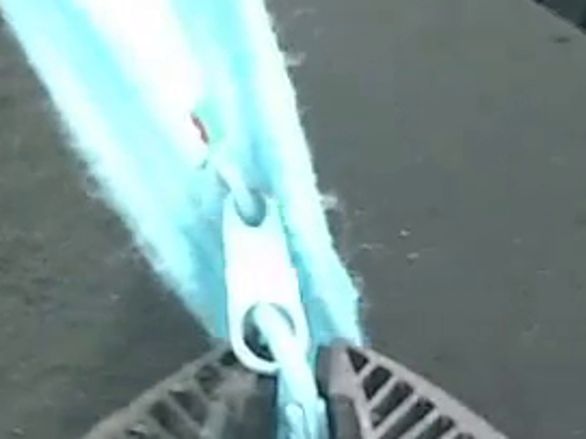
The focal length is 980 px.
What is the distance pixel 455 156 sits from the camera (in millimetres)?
397

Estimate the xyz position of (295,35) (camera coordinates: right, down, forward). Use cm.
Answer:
(0.1, -8.0, 42.6)

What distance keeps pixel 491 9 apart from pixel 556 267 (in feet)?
0.524

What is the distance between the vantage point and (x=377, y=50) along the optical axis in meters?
0.432

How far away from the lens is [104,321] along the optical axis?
0.311m

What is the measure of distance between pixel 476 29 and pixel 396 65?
57 mm

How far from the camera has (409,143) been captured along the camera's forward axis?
0.397 metres

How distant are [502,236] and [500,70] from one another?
0.103 meters

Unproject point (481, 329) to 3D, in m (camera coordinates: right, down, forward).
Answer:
(0.066, 0.039, 0.341)

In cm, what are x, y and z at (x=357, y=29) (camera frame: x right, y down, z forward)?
(2.9, -8.6, 43.9)

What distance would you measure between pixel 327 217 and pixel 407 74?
0.321 feet

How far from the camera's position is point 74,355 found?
11.85 inches

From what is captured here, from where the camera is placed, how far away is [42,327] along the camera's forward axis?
305 mm

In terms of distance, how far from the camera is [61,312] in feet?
1.017

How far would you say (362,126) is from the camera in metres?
0.397

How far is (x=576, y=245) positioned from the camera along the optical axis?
0.379 meters
